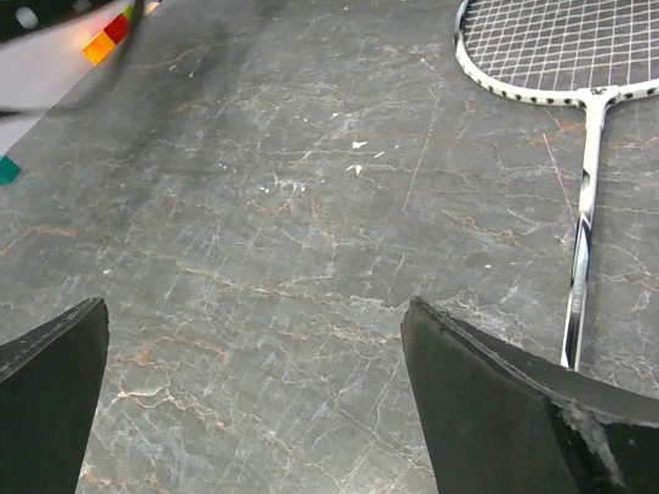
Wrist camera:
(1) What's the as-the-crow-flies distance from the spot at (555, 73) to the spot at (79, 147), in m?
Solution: 0.479 meters.
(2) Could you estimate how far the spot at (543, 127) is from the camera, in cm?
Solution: 33.6 centimeters.
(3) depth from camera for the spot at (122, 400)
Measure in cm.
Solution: 33.0 centimeters.
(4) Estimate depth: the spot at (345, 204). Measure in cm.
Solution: 35.9 centimeters.
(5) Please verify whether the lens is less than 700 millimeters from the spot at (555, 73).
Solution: Yes.
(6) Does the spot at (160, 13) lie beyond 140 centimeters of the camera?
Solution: No.
